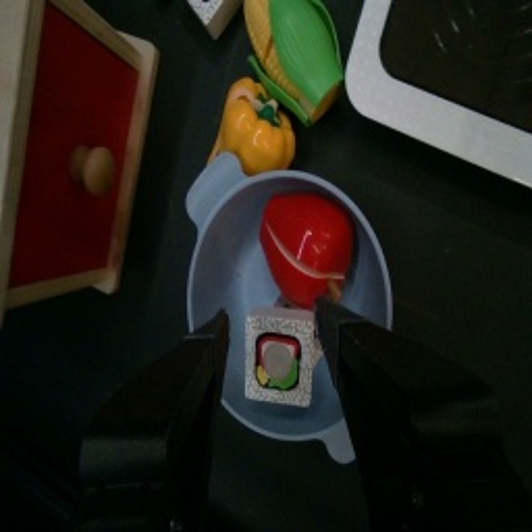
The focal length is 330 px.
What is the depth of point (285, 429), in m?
0.20
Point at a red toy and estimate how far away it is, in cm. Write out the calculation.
Pixel: (314, 235)
Edges: (264, 251), (352, 251)
Span in pixels = 352 - 264 = 88 px
Actual span ≈ 5.3 cm
Distance from the camera = focal length × actual span / span in pixels = 330 × 5.3 / 88 = 19.9 cm
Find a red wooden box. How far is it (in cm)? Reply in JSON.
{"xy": [75, 150], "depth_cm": 21.8}
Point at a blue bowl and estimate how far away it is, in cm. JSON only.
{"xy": [231, 279], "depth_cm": 24.0}
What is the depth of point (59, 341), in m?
0.31
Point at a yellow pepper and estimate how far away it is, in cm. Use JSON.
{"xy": [254, 131], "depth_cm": 20.9}
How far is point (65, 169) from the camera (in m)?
0.21
